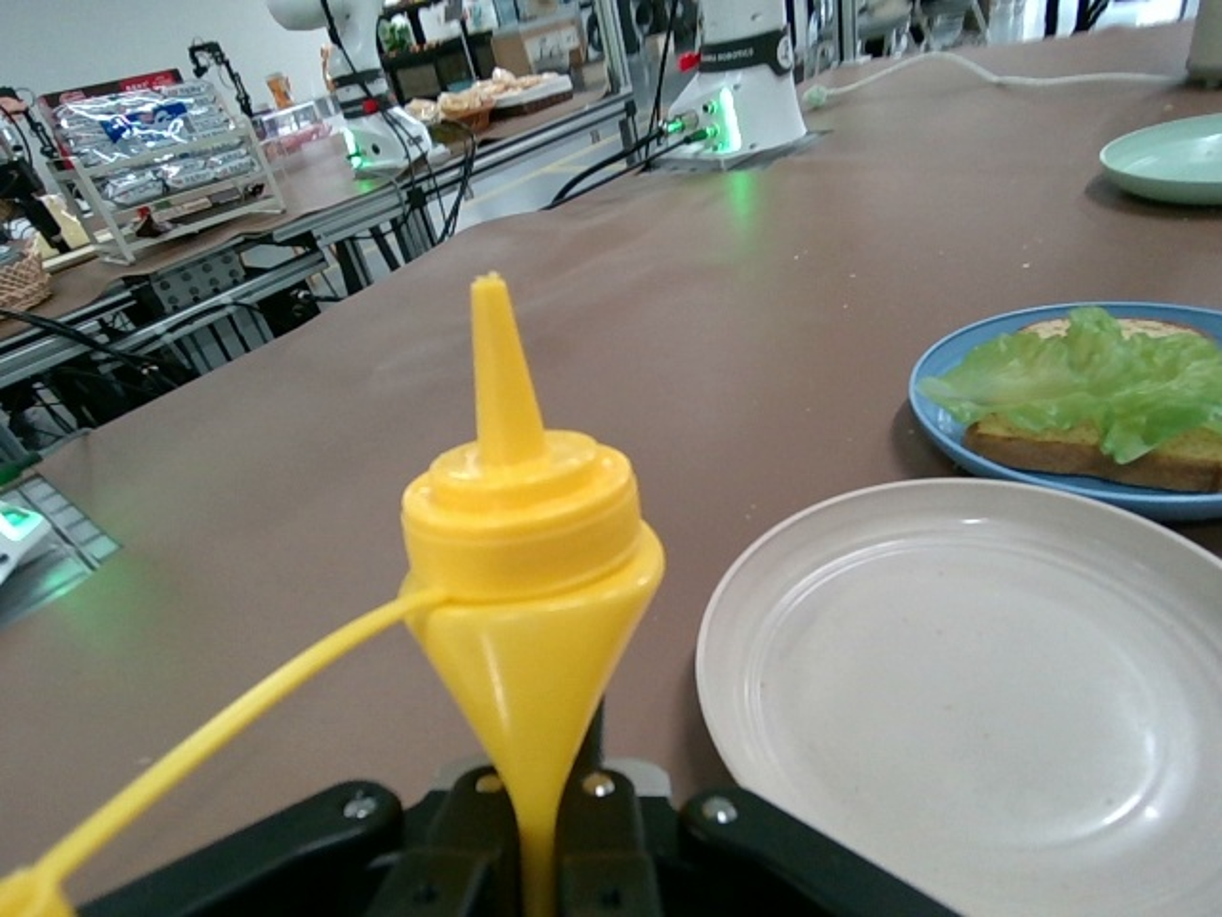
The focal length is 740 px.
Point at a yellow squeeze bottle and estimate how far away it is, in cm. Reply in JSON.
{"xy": [524, 526], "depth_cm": 10.7}
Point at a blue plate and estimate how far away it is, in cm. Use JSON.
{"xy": [1156, 505], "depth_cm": 30.5}
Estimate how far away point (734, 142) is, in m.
1.03
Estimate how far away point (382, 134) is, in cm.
163.1
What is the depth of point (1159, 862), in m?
0.21
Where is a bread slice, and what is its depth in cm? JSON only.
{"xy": [1186, 463], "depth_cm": 32.3}
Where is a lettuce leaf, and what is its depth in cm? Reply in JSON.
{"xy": [1148, 390], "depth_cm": 34.7}
